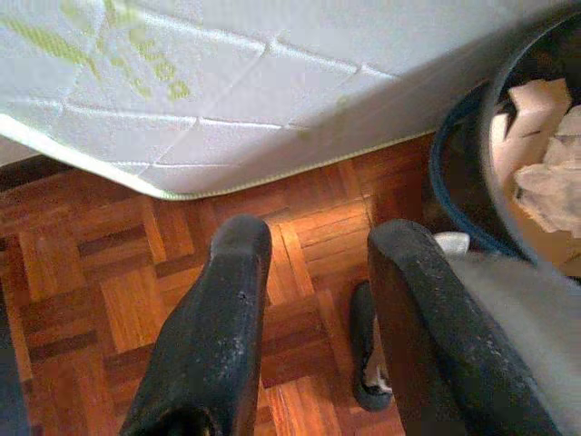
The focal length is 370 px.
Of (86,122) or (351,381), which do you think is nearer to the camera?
(86,122)

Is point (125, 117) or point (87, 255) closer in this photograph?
point (125, 117)

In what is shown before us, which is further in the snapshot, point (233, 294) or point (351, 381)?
point (351, 381)

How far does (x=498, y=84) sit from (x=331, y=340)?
46.1cm

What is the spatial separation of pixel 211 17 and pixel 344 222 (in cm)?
46.6

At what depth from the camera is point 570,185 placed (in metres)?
0.373

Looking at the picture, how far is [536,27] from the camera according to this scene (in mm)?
326

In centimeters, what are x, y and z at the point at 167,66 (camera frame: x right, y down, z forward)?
(-7.9, -9.5, 22.9)

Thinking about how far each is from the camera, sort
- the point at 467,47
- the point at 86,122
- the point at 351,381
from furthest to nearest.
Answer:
the point at 351,381 > the point at 467,47 > the point at 86,122

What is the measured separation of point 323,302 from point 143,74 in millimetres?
478

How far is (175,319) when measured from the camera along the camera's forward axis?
2.46 inches

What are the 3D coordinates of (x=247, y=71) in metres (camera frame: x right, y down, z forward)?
(-0.032, -0.104, 0.259)

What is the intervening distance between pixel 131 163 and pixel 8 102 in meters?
0.148

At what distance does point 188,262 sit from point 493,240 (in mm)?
492

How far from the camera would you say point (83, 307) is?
0.651 metres

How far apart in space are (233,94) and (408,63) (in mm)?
155

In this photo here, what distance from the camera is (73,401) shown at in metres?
0.633

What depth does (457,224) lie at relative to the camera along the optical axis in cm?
32.9

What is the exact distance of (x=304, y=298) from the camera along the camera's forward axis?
624mm

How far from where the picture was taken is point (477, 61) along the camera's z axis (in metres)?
0.358

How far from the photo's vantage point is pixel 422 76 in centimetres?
35.3

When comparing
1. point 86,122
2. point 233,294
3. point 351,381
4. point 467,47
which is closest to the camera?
point 233,294

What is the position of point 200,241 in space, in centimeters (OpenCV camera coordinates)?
(-16.2, 4.2, 64.0)
